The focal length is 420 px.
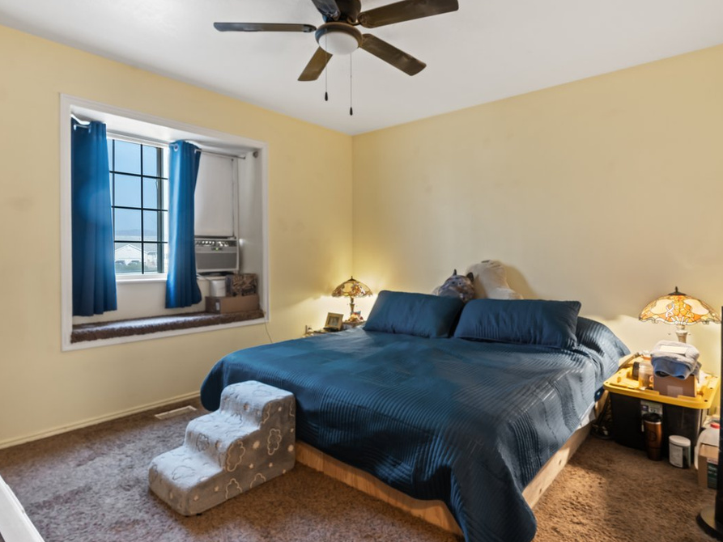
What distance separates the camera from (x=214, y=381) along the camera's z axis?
2.86m

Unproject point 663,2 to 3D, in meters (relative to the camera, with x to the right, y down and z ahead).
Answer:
(1.69, -1.51, 2.24)

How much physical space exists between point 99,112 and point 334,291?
2548mm

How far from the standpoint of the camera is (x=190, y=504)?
1981mm

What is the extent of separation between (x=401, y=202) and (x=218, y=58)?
87.4 inches

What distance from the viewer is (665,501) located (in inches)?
78.8

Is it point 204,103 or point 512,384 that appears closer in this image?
point 512,384

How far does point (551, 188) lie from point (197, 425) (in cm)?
312

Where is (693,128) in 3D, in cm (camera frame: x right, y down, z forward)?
(228, -98, 276)

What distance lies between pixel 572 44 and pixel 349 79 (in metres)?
1.63

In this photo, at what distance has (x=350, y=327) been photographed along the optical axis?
4156mm

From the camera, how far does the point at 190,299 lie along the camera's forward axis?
402 cm

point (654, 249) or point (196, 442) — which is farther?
point (654, 249)

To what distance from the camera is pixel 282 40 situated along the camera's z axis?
107 inches

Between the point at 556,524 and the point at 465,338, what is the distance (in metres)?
1.42

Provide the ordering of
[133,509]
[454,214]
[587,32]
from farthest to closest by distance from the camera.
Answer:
[454,214]
[587,32]
[133,509]

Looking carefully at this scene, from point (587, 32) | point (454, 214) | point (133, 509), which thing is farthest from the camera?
point (454, 214)

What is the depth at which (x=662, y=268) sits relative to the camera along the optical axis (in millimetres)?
2911

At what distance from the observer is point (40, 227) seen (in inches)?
113

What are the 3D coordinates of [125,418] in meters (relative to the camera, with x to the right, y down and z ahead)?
(-1.75, 1.10, 3.24)

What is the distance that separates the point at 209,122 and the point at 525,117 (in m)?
2.76

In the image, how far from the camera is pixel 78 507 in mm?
2105

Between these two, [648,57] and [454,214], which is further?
[454,214]
